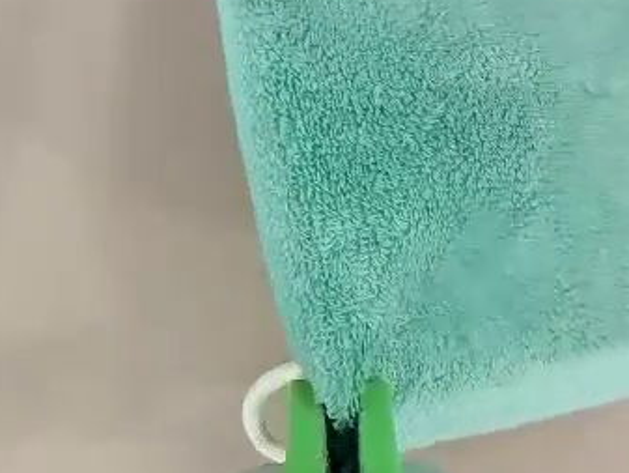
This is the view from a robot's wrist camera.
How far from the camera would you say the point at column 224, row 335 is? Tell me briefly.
Looks like 229mm.
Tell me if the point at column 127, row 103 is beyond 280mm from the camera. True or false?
False
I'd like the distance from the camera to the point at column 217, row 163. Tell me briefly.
209mm, roughly.
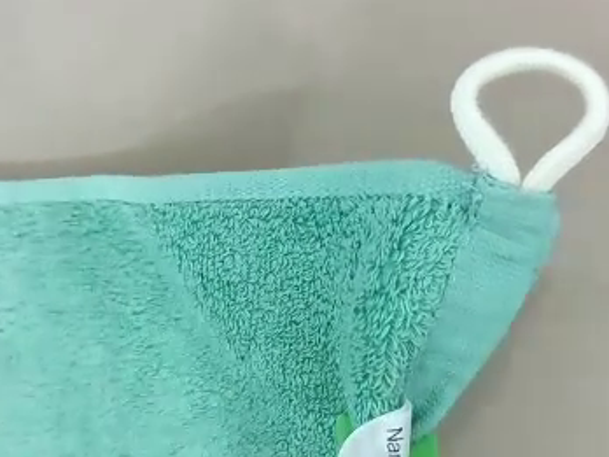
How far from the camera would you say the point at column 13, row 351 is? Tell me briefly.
Looks like 202mm.
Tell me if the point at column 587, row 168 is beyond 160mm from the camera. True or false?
True
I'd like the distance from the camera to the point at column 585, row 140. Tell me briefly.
196mm, roughly.
